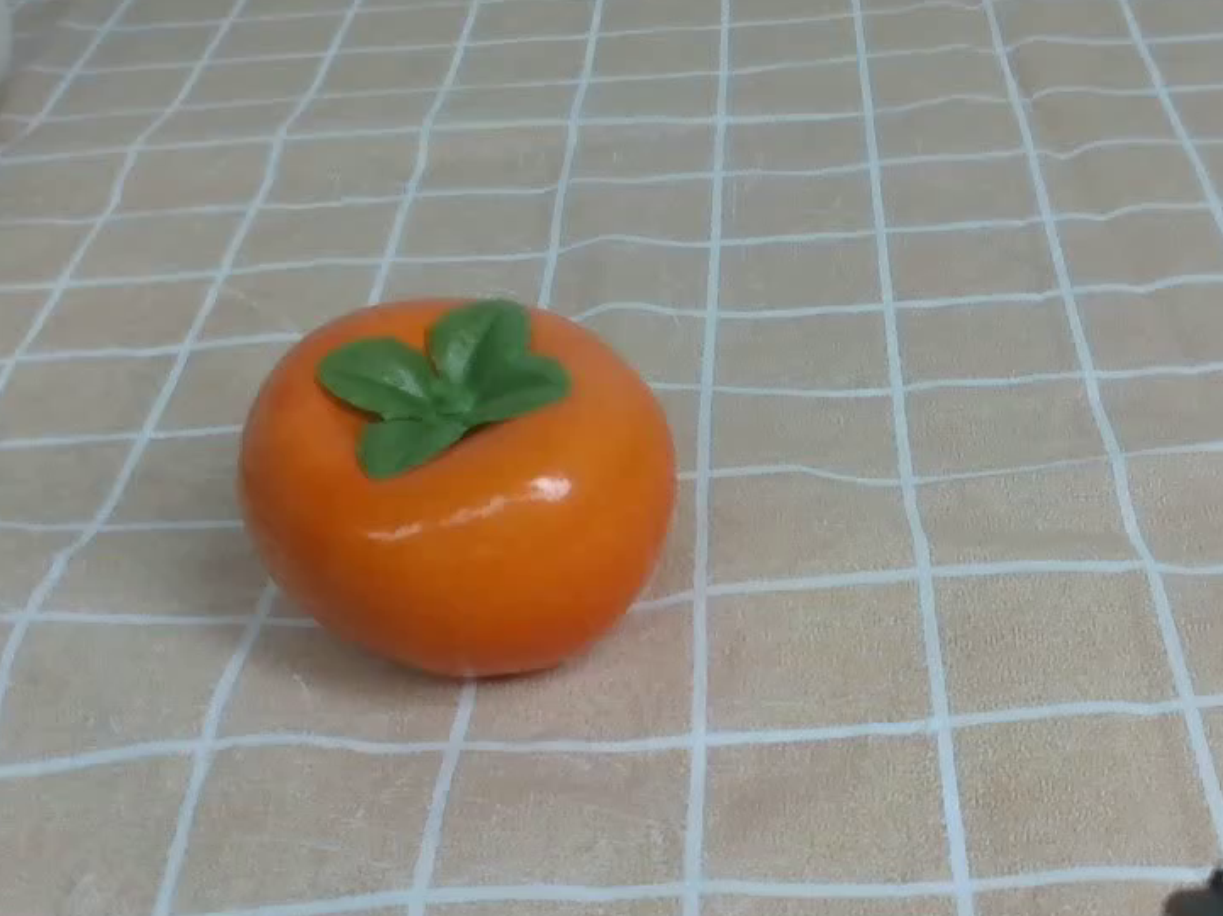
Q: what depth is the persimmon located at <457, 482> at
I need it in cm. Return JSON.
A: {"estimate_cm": 28.0}
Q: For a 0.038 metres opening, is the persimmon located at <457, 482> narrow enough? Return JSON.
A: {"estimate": false}
